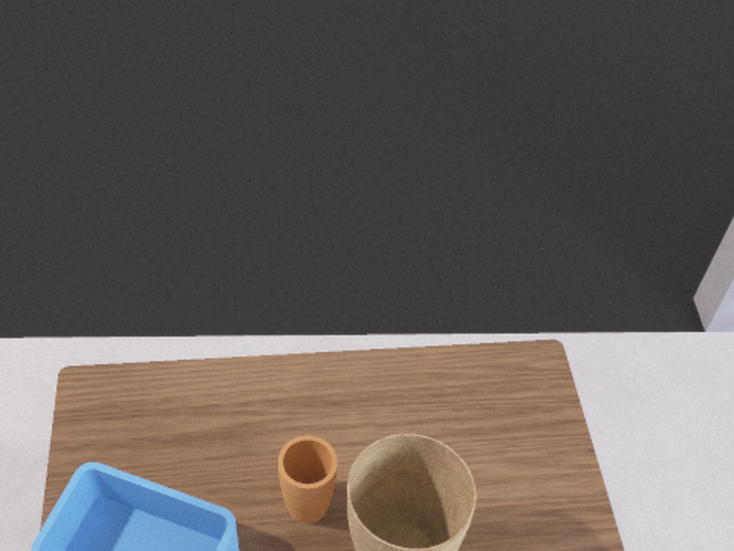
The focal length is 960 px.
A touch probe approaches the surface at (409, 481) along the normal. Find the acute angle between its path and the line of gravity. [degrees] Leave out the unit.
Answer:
82
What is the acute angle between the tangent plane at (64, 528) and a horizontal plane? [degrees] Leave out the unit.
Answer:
90
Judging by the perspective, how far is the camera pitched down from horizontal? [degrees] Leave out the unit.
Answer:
50
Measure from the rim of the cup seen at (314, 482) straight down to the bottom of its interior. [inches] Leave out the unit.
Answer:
2.7
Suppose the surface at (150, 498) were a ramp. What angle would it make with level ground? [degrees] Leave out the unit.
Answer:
89
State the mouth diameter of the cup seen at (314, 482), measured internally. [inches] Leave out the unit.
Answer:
1.5
